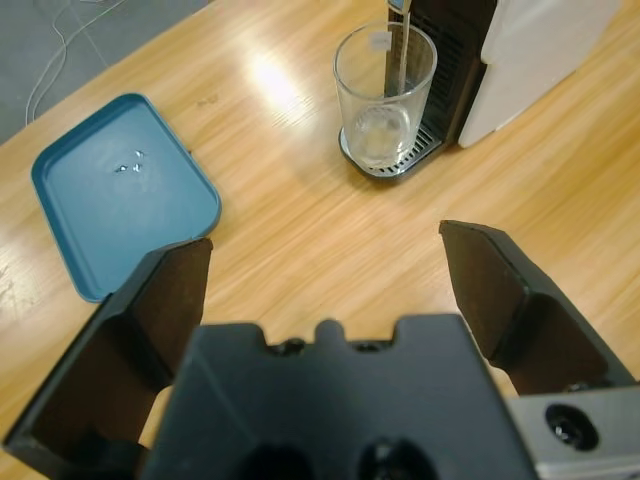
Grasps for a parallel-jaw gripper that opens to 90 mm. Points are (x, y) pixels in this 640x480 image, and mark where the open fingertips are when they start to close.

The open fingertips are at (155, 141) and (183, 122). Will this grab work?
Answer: Yes

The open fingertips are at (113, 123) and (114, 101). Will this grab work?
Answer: Yes

